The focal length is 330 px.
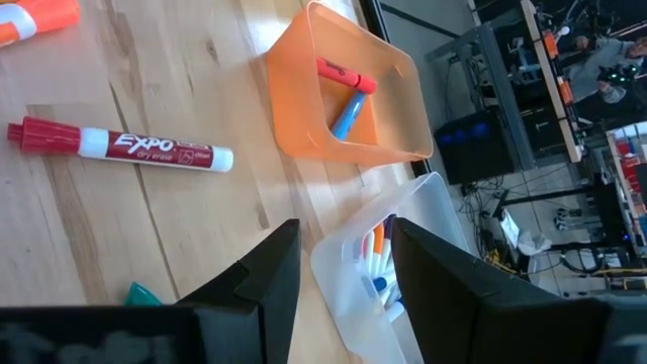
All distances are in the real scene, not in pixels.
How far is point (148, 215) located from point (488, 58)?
3025mm

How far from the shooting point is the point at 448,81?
10.352 ft

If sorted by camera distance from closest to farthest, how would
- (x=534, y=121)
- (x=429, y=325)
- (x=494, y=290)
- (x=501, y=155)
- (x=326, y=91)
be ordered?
(x=494, y=290)
(x=429, y=325)
(x=326, y=91)
(x=501, y=155)
(x=534, y=121)

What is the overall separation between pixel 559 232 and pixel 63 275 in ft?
14.822

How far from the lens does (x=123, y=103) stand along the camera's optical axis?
8.28 inches

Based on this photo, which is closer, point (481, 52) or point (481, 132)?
point (481, 132)

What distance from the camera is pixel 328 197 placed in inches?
13.03

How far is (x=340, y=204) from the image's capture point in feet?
1.124

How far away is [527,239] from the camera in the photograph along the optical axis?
3.130 metres

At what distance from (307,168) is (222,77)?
11.1cm

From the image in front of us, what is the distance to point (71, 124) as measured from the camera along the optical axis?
0.187 meters

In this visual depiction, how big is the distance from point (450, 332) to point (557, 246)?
4022mm

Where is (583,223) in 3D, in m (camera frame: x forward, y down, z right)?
(3.558, 0.468, 2.857)

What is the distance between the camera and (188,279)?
0.215 m

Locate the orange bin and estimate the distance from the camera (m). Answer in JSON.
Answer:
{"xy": [345, 91], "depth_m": 0.392}

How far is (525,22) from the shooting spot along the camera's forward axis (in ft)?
8.688

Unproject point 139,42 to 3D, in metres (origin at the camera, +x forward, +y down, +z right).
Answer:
(0.226, -0.096, -0.127)

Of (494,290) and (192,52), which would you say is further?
(192,52)
